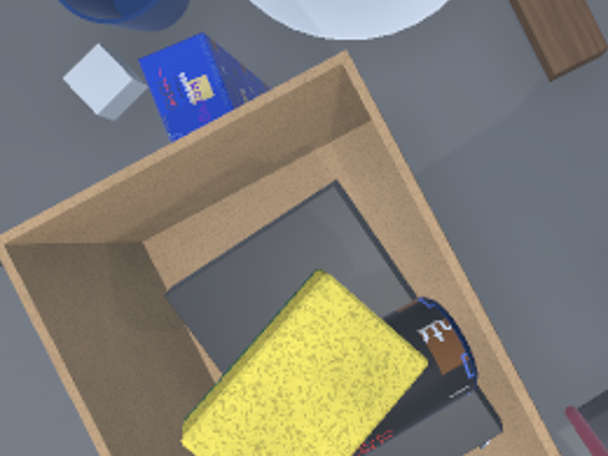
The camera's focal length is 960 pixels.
What margin of depth does the surface at 10,143 have over the sponge near 302,398?
(A) 42cm
(B) 24cm
B
What margin of depth does the surface at 546,40 have over the surface at 445,337?
(A) 9cm
(B) 17cm
A
What margin of depth does the surface at 260,43 have over the surface at 169,394?
(A) 6cm
(B) 10cm
B
What margin of depth does the surface at 258,293 have over the surface at 33,232?
(A) 22cm
(B) 12cm
B
In the actual world, the sponge near 302,398 is how far from the block near 553,12?
(A) 32cm
(B) 62cm
A
How far from the camera would you say the block near 553,12 is?
(A) 115cm
(B) 375cm
(C) 64cm
(D) 208cm
C
